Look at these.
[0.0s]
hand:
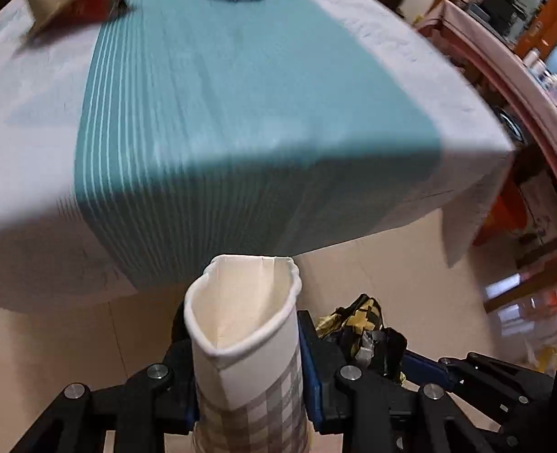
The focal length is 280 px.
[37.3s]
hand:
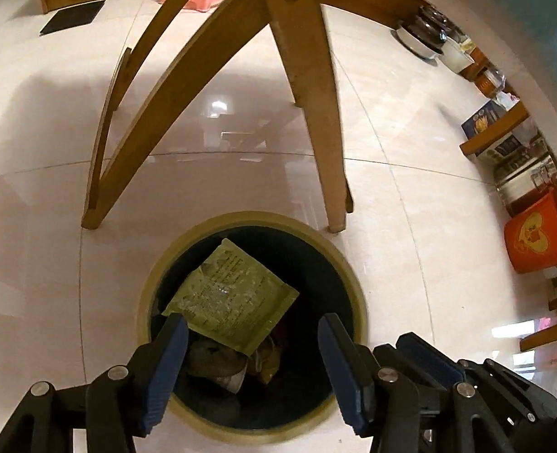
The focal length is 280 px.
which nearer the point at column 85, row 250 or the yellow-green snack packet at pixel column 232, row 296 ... the yellow-green snack packet at pixel column 232, row 296
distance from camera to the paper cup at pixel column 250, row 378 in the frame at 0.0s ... 0.064 m
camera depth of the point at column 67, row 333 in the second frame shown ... 0.365 m
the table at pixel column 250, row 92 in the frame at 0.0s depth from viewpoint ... 0.151 m
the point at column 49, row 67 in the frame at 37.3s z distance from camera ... 0.546 m
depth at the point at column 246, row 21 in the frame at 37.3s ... 0.161 m
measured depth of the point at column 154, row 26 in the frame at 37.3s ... 0.385 m
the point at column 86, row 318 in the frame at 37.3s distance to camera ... 0.388 m
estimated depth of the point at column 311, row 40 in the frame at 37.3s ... 0.172 m
